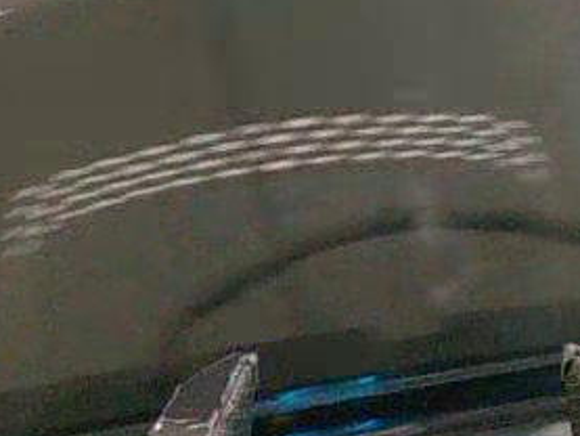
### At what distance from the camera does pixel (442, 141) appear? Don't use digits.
forty-four centimetres

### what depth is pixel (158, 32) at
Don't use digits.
forty centimetres

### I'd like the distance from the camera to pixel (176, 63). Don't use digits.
forty-one centimetres

